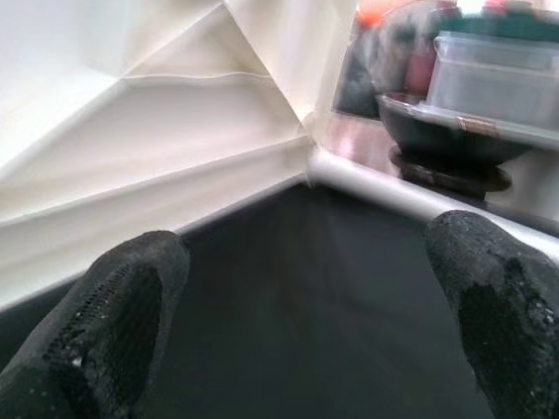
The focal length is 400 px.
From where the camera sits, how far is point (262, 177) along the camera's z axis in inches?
17.35

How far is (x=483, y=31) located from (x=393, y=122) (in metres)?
0.234

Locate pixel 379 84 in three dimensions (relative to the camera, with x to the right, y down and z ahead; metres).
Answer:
(0.267, -0.335, 1.066)

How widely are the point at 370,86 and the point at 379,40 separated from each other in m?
0.119

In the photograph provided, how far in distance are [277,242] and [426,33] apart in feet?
2.305

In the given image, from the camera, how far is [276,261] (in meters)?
0.320

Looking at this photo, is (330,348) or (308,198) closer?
(330,348)

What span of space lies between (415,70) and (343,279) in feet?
2.853

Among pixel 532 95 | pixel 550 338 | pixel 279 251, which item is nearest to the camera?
pixel 550 338

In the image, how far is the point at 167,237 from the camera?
93 millimetres

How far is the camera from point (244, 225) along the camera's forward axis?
0.358 meters

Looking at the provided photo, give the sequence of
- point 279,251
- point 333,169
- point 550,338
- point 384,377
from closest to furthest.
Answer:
point 550,338 < point 384,377 < point 279,251 < point 333,169

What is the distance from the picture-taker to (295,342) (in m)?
0.240

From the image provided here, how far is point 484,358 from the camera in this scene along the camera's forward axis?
0.249ft

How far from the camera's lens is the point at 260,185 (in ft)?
1.444

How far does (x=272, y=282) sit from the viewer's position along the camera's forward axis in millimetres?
292

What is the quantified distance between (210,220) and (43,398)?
11.57 inches

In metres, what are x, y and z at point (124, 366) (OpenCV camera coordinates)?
(-0.026, 0.026, 0.068)

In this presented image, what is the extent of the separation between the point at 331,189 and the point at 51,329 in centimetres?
44.3

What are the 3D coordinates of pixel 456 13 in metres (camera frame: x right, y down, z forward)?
(0.351, -0.389, 0.782)

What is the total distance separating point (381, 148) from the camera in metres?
0.895

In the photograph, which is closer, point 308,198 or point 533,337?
point 533,337

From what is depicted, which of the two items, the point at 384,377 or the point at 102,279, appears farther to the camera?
the point at 384,377
